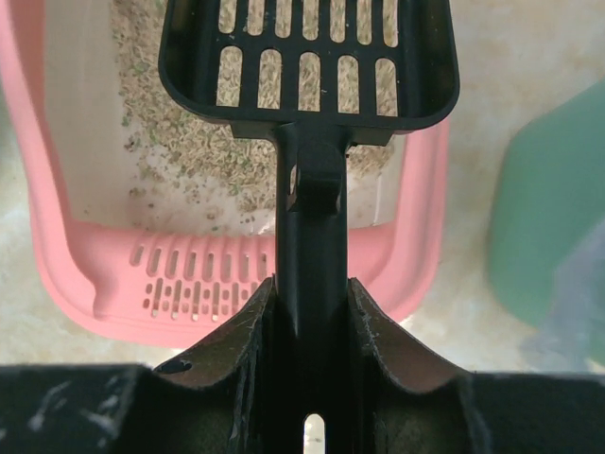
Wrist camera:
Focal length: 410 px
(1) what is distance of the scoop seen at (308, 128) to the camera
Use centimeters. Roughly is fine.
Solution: 13 cm
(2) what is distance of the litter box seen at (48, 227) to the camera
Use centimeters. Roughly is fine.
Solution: 26 cm
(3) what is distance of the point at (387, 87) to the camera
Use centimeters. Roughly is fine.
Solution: 16 cm
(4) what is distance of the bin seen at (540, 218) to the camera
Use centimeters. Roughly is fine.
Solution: 26 cm
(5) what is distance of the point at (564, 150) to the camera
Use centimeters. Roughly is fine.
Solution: 25 cm
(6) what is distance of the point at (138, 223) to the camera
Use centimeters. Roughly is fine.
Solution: 36 cm
